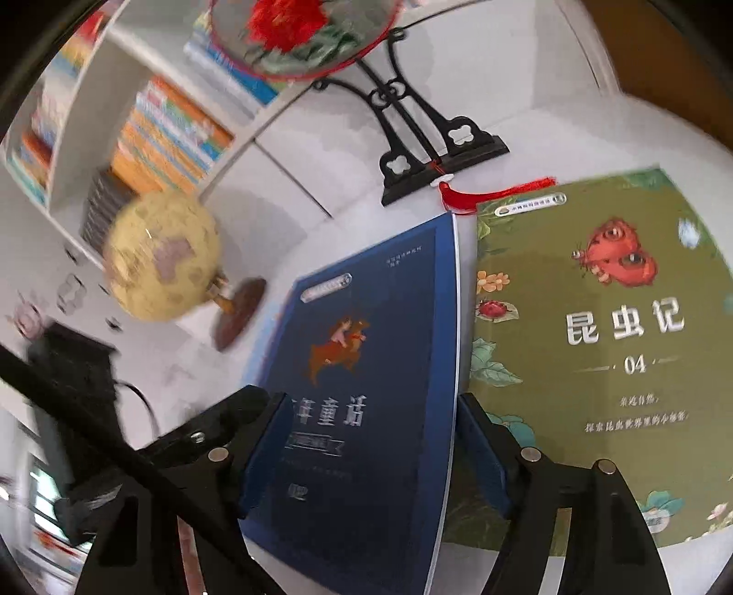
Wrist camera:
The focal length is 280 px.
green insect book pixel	(596, 343)
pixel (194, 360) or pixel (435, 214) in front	Pixel (435, 214)
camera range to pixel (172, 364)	62.3 cm
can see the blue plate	No
